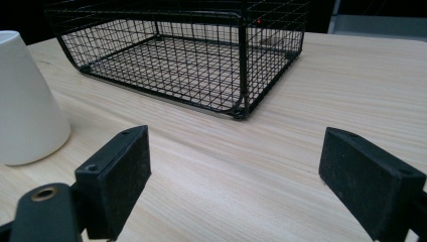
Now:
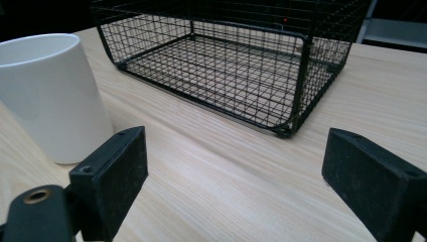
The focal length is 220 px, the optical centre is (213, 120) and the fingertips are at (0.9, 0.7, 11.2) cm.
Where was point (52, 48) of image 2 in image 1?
out of view
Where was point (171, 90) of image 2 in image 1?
[133, 87]
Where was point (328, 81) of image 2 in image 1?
[285, 66]
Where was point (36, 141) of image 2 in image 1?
out of view
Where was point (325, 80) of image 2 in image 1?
[281, 65]
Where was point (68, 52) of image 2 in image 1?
[3, 46]
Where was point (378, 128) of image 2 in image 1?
[329, 104]
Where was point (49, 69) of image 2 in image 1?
out of view
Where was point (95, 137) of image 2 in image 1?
[50, 138]
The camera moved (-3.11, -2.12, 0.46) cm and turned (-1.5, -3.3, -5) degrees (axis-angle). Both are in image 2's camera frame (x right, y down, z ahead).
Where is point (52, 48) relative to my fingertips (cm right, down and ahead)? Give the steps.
Match in image 1: out of view, so can't triangulate
Depth: about 20.0 cm
Right of the camera: about -14.8 cm
Down from the camera: about -6.6 cm
From the fingertips = (right, down, depth) - fingertips = (-14.8, -6.6, 20.0) - (0.9, 0.7, 11.2) = (-15.7, -7.3, 8.8) cm
Would closing now pinch that exact spot? no
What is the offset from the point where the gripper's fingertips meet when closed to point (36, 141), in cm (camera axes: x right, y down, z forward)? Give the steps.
Match in image 1: out of view, so can't triangulate
Depth: about 18.8 cm
Right of the camera: about -15.3 cm
Down from the camera: about 1.8 cm
From the fingertips = (right, down, depth) - fingertips = (-15.3, 1.8, 18.8) - (0.9, 0.7, 11.2) = (-16.2, 1.1, 7.6) cm
Would closing now pinch that exact spot? no
